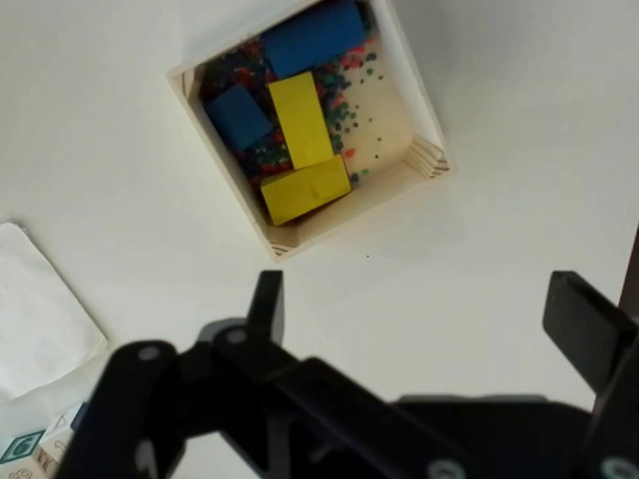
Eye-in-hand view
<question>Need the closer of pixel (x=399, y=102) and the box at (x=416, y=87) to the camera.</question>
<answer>box at (x=416, y=87)</answer>
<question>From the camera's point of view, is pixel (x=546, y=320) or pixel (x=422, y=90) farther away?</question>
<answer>pixel (x=422, y=90)</answer>
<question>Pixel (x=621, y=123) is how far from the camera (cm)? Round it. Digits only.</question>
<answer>36</answer>
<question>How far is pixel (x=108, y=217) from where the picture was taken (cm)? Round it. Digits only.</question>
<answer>36</answer>
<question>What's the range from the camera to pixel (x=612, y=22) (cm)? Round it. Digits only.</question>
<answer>34</answer>
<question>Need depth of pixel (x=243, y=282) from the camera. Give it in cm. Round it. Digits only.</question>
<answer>38</answer>
